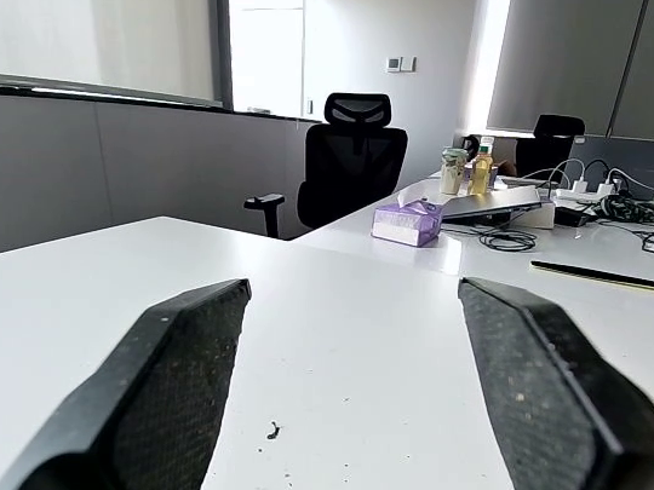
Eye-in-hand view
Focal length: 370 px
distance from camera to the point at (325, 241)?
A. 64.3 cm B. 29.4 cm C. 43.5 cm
A
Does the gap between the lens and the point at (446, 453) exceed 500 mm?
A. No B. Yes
A
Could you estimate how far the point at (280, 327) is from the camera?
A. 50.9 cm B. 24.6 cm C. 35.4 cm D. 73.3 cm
C
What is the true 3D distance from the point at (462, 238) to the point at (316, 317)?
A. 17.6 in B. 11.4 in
A
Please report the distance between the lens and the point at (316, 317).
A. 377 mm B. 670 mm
A
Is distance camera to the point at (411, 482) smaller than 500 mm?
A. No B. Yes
B
